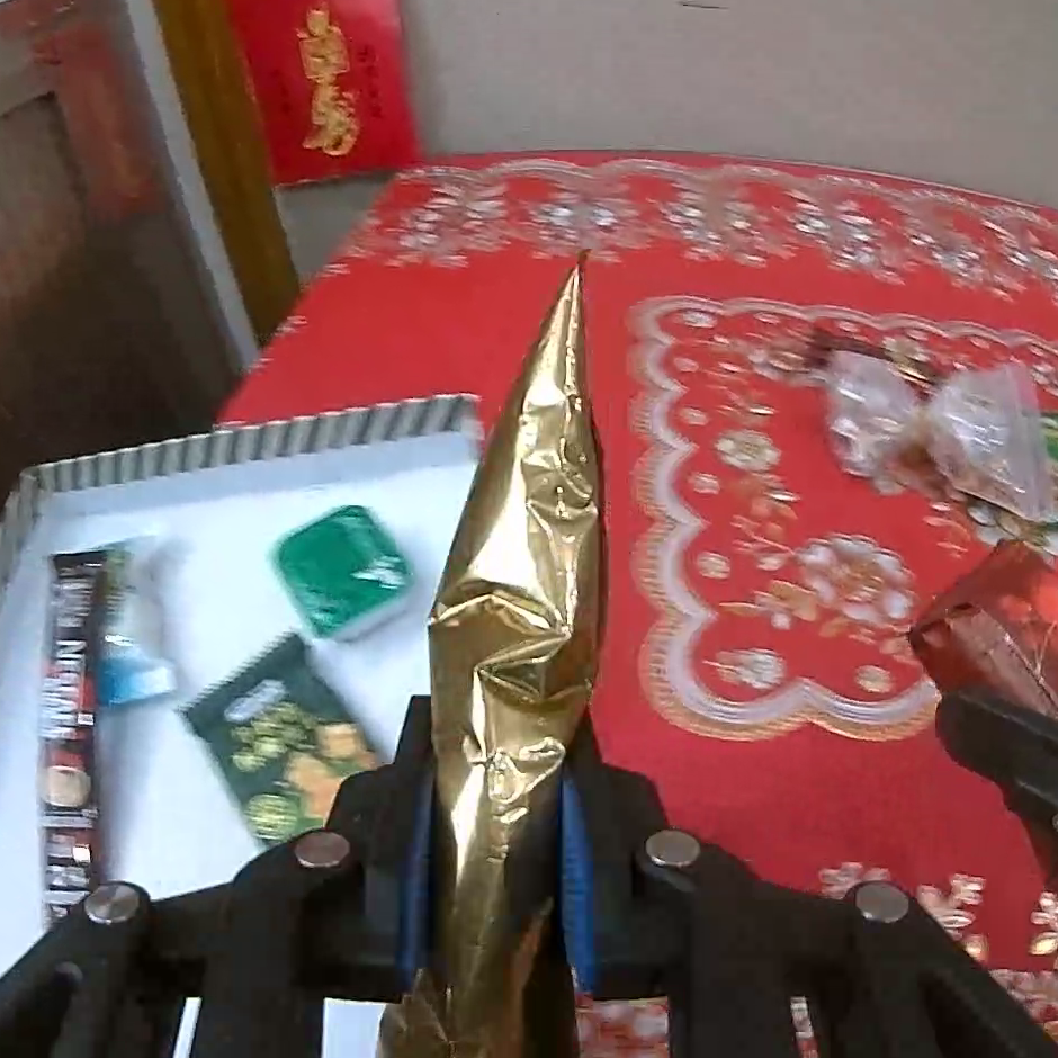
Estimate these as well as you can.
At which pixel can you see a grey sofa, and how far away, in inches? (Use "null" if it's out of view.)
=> null
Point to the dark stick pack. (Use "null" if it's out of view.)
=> (71,709)
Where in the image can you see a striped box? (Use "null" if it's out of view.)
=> (279,439)
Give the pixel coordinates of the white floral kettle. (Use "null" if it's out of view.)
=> null
